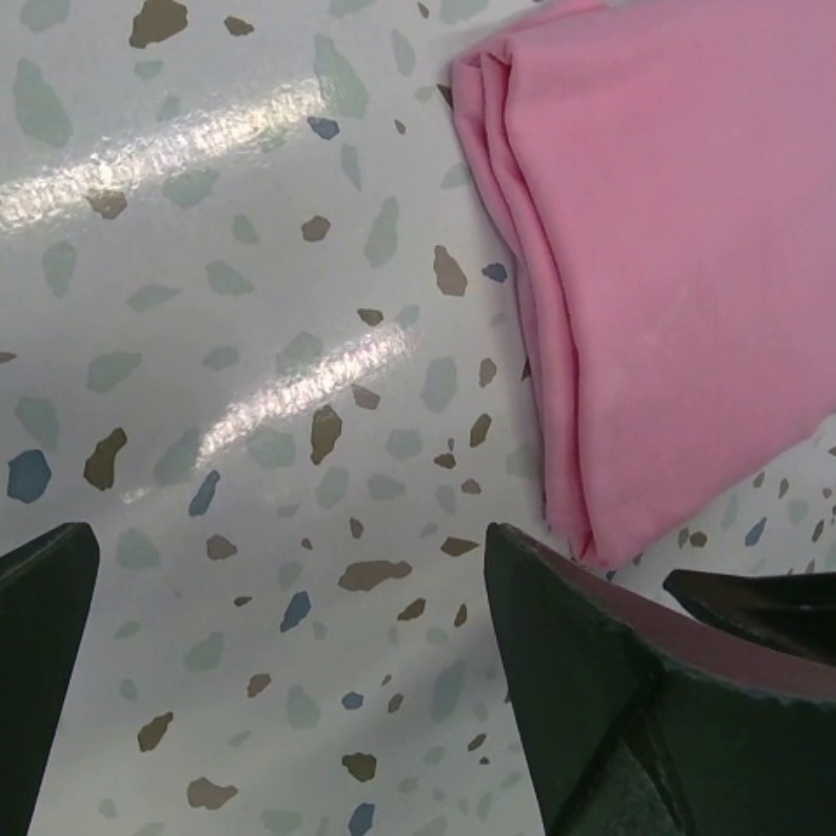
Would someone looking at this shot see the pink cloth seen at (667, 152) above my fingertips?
yes
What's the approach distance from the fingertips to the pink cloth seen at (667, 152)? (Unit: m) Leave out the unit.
0.165
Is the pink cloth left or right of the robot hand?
right
